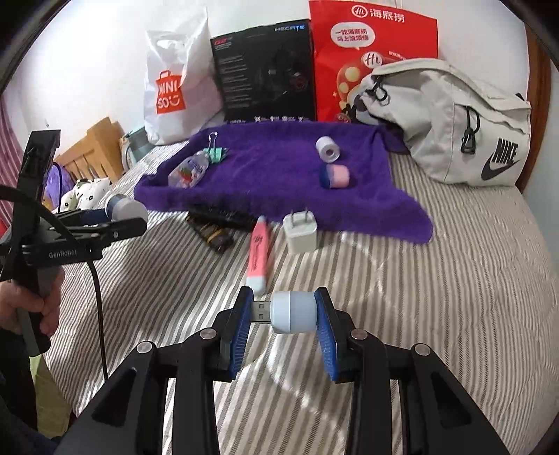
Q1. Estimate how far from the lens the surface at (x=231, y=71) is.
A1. 33.8 cm

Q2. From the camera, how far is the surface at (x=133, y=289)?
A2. 18.8 cm

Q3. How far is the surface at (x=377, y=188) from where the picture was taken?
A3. 21.3 cm

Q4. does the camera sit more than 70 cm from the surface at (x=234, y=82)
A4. nope

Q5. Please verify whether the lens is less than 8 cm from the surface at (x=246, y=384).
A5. nope

